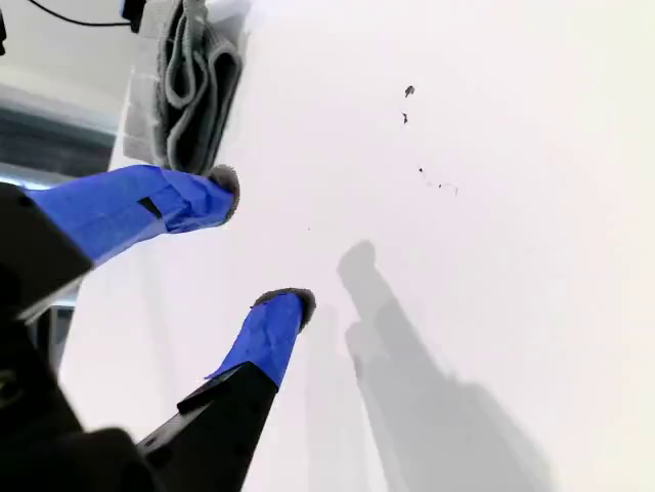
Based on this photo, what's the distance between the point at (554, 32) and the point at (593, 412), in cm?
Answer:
Around 8.7 centimeters
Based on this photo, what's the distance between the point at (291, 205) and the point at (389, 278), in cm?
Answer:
Around 7.0 centimeters
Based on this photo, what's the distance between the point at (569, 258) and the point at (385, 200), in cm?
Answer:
Around 6.4 centimeters
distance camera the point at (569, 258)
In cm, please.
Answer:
Around 10.2 centimeters
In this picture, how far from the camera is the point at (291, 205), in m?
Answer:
Around 0.199 meters
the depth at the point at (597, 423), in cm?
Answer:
Around 9.2 centimeters
